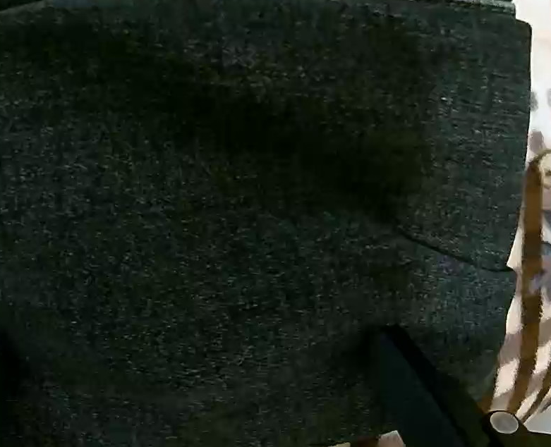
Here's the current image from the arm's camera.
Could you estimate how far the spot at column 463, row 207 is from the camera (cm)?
13.3
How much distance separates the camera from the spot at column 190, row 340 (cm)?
11.7
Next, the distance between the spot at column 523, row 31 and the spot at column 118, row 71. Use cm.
14.4
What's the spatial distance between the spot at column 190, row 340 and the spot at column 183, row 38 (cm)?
8.2
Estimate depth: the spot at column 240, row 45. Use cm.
10.4
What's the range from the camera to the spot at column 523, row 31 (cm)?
13.1
